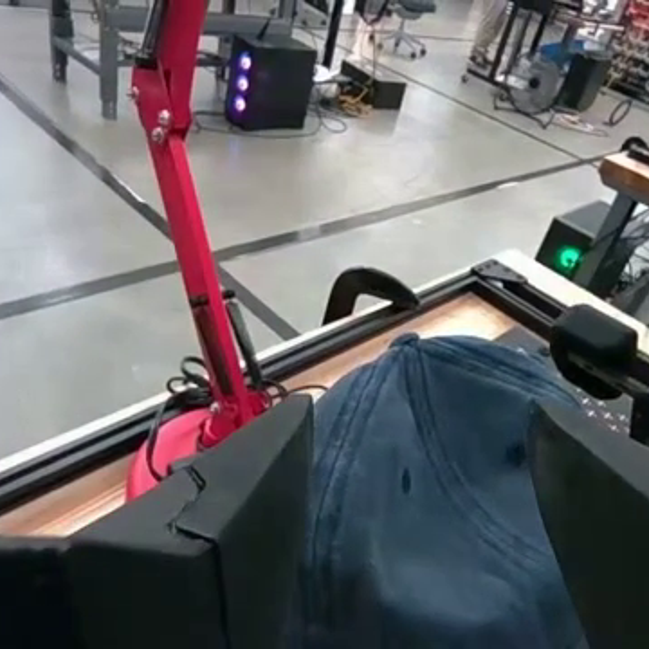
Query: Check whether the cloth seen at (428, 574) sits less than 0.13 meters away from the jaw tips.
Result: yes
